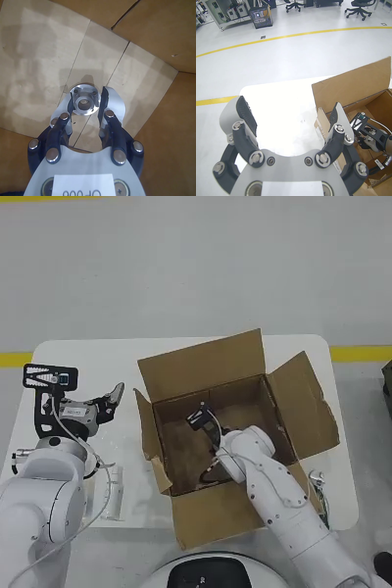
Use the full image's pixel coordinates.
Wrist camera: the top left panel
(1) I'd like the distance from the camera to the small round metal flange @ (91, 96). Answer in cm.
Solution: 12.7 centimetres
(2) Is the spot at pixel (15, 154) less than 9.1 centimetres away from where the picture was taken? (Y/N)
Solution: N
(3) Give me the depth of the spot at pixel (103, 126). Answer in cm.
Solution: 8.5 centimetres
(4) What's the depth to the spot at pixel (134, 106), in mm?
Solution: 170 millimetres
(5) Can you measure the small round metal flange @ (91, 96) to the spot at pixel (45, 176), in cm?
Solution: 9.5 centimetres
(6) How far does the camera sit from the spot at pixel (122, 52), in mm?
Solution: 131 millimetres
